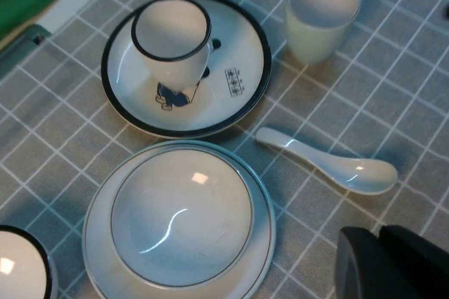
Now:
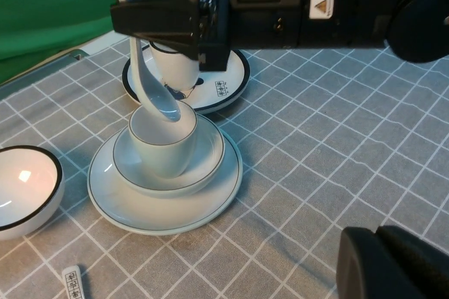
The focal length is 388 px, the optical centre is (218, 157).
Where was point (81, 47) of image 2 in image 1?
[38, 19]
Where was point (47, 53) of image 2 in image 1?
out of view
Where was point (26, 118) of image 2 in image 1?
out of view
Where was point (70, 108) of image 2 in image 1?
[43, 130]
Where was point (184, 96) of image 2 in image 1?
[186, 99]
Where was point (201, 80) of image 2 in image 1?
[207, 70]
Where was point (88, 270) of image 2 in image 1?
out of view
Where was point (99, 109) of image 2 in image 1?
[80, 127]
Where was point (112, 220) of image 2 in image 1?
out of view
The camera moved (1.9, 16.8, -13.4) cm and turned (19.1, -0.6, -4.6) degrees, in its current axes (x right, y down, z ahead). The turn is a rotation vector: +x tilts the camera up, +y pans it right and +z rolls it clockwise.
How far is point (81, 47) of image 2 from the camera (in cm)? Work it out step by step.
In image 1: (38, 19)
Lens distortion: small
Without the rotation = (38, 19) rotated by (-19.1, 0.6, 4.6) degrees = (60, 141)
Shift in y = 141 - 47 = 94 px
Pixels from centre = 141 - 157 = -16 px
Depth = (focal length * move down - pixels from centre * move ahead) / shift = (388 * 16.8 - (-16) * (-13.4)) / 94 = (6518.4 - 214.4) / 94 = 6304 / 94 = 67.1 cm
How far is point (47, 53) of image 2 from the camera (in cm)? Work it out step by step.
In image 1: out of view, so can't triangulate
Depth: about 63.0 cm
